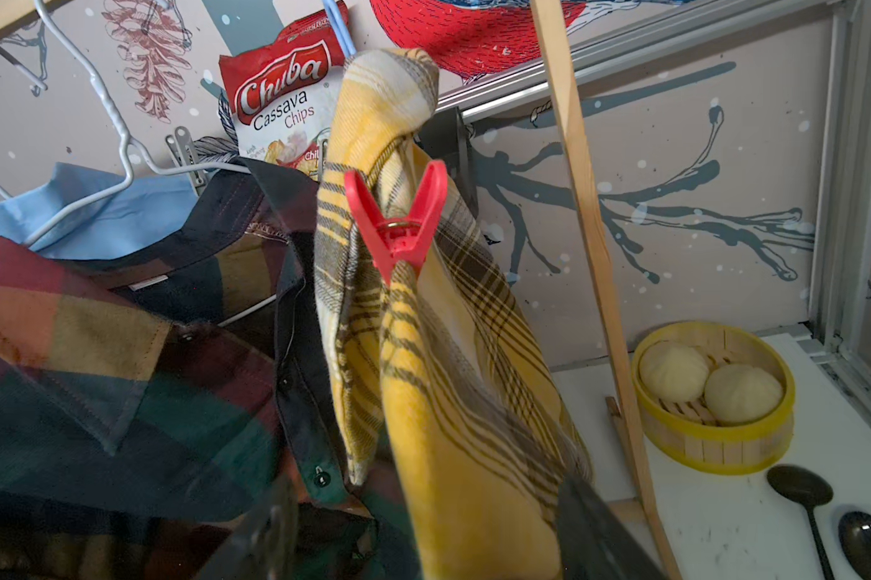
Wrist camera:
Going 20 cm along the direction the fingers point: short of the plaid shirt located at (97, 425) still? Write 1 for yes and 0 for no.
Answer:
0
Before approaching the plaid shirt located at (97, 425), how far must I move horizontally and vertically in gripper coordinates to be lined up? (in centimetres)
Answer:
16.1 cm to the left, then 7.1 cm down
